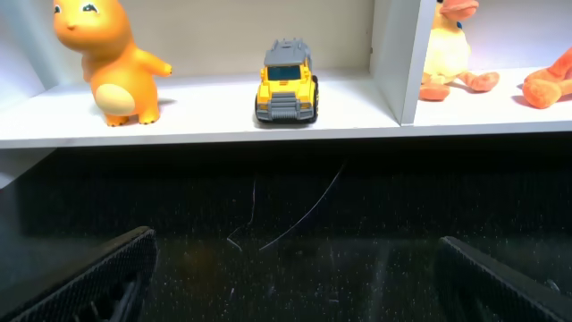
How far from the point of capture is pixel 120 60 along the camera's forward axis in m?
0.297

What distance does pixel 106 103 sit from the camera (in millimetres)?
307

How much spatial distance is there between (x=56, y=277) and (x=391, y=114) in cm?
29.5

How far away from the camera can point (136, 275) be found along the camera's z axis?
87mm

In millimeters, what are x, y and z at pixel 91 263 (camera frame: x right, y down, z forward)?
(-48, 26, 73)

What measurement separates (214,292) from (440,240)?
0.217 metres

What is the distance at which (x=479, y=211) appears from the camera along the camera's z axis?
12.06 inches

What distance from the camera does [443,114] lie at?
28.6cm

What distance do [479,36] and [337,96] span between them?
21.8cm

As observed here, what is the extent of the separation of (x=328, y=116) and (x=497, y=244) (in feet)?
0.660

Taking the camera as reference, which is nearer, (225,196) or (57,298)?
(57,298)

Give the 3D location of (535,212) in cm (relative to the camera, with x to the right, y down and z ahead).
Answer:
(26.7, 5.3, 29.9)

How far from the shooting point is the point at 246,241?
29.7 cm

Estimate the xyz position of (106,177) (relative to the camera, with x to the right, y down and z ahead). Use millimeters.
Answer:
(-247, 22, 412)

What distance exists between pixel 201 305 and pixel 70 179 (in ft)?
1.016

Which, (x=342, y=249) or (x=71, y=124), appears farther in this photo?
(x=71, y=124)

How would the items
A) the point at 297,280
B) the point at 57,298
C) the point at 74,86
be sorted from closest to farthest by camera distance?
the point at 57,298 → the point at 297,280 → the point at 74,86

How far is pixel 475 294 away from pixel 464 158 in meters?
0.368

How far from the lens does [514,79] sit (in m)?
0.356

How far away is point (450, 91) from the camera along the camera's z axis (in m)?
0.330

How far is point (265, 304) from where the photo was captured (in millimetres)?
239

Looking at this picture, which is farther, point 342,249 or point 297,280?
point 342,249

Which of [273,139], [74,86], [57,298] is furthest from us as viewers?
[74,86]
